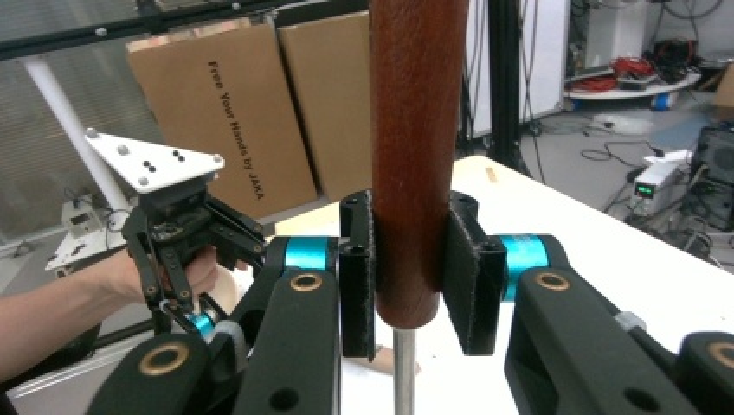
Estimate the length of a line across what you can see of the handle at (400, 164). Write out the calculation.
Actual span ≈ 1.8 cm
Edges: (373, 164), (452, 164)
Span in pixels = 452 - 373 = 79 px
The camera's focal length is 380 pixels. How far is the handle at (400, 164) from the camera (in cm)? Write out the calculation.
Distance = focal length × actual span / span in pixels = 380 × 1.8 / 79 = 8.7 cm
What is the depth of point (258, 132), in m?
1.914
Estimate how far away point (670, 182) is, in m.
1.499
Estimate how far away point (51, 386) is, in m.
1.316
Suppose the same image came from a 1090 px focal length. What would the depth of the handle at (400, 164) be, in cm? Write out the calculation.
Distance = focal length × actual span / span in pixels = 1090 × 1.8 / 79 = 24.8 cm
